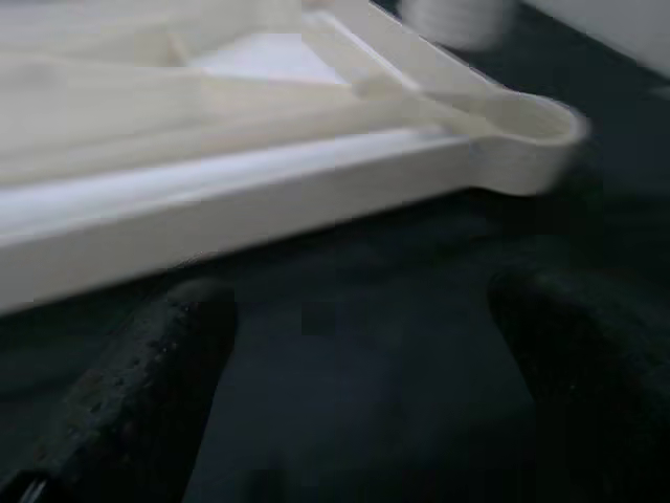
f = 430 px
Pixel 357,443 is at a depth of 126 mm.
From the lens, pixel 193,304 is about 78 mm away.
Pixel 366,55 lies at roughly 295 mm from the camera.
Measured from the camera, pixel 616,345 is 64 mm away.
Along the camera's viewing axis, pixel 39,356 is 145 mm out.
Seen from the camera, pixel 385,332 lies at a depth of 155 mm.
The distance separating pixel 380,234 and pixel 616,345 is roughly 135 mm.
